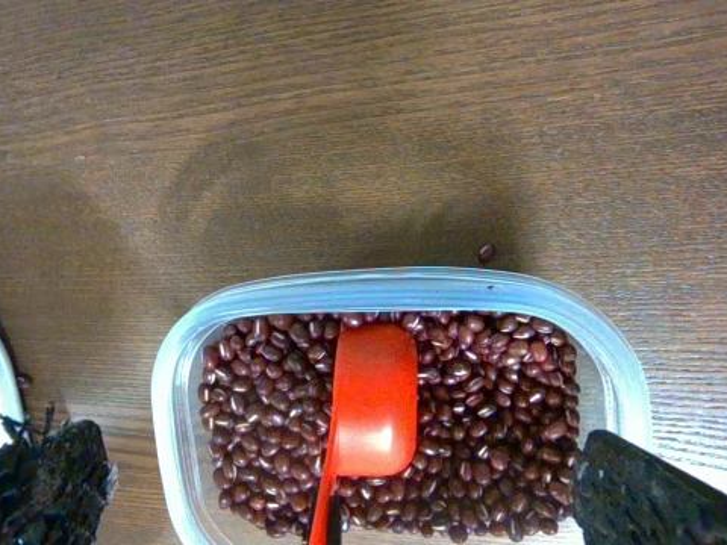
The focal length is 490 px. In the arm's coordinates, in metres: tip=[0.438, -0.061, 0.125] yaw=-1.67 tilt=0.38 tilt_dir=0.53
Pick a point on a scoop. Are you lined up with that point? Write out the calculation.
Scoop: at (374, 397)
Spot straight below the gripper: (397, 349)
Error right in the image: about -0.005 m
Error up in the image: about -0.013 m
Image right, in the arm's axes = (cos(yaw), sin(yaw)) = (cos(-1.67), sin(-1.67)) = (-0.099, -0.995)
Image up, in the arm's axes = (-sin(yaw), cos(yaw)) = (0.995, -0.099)
Move = error right * image right + error up * image up = -0.005 * (-0.099, -0.995) + (-0.013) * (0.995, -0.099) = (-0.012, 0.006) m
Target = tip + move = (0.438, -0.061) + (-0.012, 0.006) = (0.426, -0.055) m
Length of the move = sqrt((-0.012)^2 + 0.006^2) = 0.013 m
Lined up (within 0.02 m)? 0.013 < 0.02, so yes
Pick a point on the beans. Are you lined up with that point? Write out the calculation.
Beans: at (503, 424)
Spot straight below the gripper: (397, 349)
Error right in the image: about 0.037 m
Error up in the image: about -0.031 m
Image right, in the arm's axes = (cos(yaw), sin(yaw)) = (cos(-1.67), sin(-1.67)) = (-0.099, -0.995)
Image up, in the arm's axes = (-sin(yaw), cos(yaw)) = (0.995, -0.099)
Move = error right * image right + error up * image up = 0.037 * (-0.099, -0.995) + (-0.031) * (0.995, -0.099) = (-0.035, -0.034) m
Target = tip + move = (0.438, -0.061) + (-0.035, -0.034) = (0.403, -0.095) m
Length of the move = sqrt((-0.035)^2 + (-0.034)^2) = 0.049 m
Lined up (within 0.02 m)? 0.049 >= 0.02, so no
